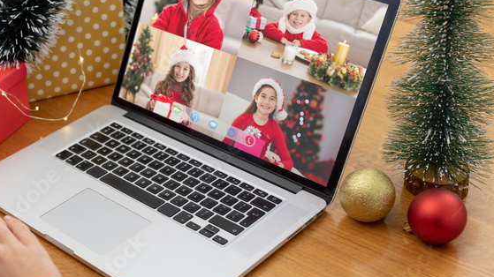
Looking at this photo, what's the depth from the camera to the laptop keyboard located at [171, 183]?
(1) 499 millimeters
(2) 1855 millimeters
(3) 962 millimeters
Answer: 3
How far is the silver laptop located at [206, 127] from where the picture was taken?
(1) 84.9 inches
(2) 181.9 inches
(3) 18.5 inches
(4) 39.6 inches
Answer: 4
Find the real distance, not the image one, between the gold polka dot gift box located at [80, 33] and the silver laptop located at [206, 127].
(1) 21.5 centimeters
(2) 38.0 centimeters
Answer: 1
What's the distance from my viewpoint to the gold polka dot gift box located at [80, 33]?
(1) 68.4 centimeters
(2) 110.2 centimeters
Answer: 2
